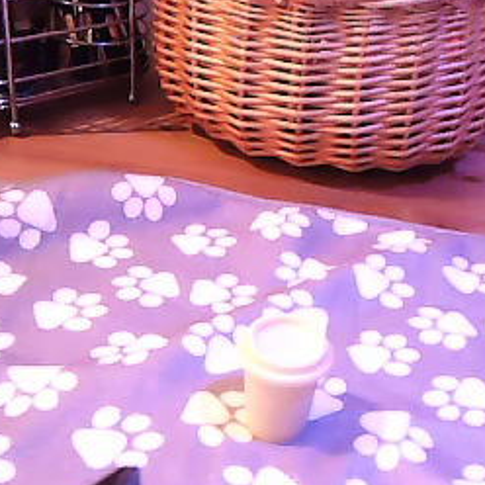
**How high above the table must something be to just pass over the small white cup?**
It reaches 0.044m.

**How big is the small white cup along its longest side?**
Looks like 0.048m.

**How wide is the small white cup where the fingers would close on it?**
Looks like 0.031m.

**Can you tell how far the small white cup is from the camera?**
It's about 0.329m away.

